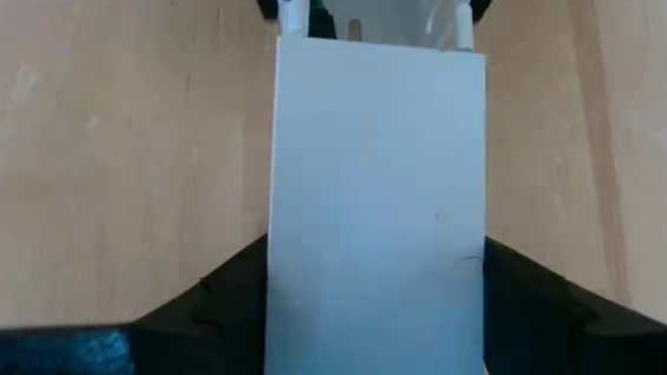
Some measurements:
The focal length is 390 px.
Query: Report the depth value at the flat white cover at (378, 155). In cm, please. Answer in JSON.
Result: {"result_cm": 8.8}
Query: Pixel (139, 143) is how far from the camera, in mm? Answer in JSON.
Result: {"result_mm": 126}
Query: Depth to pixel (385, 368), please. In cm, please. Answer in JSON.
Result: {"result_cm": 8.1}
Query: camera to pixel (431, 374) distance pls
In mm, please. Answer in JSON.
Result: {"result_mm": 82}
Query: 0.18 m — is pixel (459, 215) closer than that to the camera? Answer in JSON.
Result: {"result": true}
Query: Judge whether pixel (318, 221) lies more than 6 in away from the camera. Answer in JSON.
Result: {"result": false}
